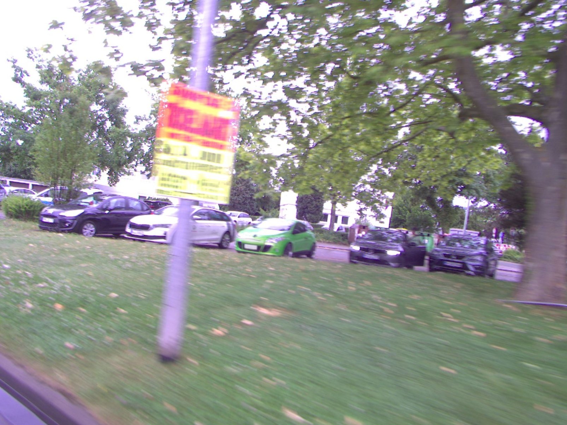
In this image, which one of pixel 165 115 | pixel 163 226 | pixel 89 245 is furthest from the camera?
pixel 163 226

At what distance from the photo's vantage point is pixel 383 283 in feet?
21.3

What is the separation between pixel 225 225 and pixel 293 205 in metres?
34.7

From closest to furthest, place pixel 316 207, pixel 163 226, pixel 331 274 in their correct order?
pixel 331 274
pixel 163 226
pixel 316 207

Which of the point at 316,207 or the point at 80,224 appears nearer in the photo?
the point at 80,224

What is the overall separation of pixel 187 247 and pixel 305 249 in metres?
10.2

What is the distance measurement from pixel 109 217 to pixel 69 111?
4.77 meters

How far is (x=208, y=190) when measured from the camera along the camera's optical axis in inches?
113

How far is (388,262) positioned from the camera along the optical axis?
11219 mm

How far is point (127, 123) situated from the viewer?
89.9ft

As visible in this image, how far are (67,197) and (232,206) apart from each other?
34.3 m

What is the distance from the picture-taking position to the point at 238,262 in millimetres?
7325

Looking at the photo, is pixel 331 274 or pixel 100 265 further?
pixel 331 274

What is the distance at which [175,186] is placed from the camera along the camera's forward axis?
110 inches

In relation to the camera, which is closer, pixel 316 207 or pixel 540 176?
pixel 540 176

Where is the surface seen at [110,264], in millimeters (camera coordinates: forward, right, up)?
(5822, -2935, -852)

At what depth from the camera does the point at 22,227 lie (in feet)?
35.6

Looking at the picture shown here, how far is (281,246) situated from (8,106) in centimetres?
2330

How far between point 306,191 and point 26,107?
20.7 meters

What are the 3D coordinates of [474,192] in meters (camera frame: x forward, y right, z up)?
(25.20, 13.50, 1.36)

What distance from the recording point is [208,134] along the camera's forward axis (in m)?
2.84

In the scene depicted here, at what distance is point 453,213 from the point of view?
28798mm

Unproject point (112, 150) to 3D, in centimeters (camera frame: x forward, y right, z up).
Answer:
(2406, -1186, 416)
